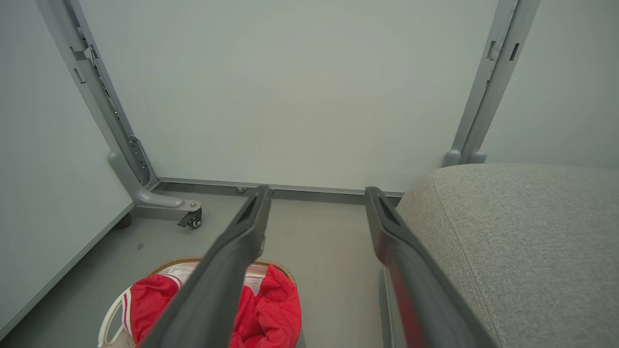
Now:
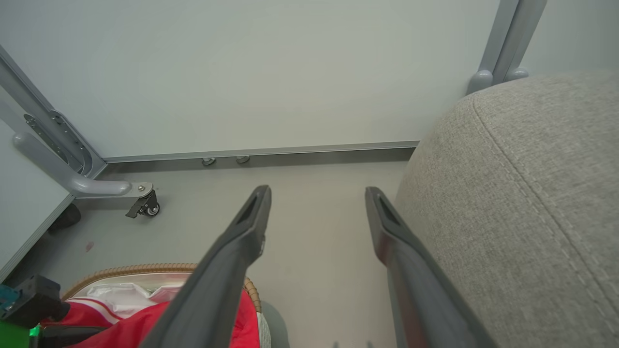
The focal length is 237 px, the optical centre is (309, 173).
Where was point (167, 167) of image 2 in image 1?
[205, 190]
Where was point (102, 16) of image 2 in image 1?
[200, 83]
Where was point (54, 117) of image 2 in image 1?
[131, 141]
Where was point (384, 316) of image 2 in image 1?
[375, 318]
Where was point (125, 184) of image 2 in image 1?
[179, 200]
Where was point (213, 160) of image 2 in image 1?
[245, 190]
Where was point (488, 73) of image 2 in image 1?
[458, 152]
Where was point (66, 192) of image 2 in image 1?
[131, 200]
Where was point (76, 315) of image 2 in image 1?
[166, 284]
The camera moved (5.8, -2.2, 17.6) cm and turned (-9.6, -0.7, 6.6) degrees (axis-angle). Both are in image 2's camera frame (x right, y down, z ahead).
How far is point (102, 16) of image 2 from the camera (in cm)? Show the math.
Match in image 1: (200, 83)
Lens distortion: too large to triangulate
Estimated depth ≈ 40.3 cm
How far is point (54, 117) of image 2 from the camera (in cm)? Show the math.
Match in image 1: (131, 141)
Lens distortion: too large to triangulate
Estimated depth ≈ 55.5 cm
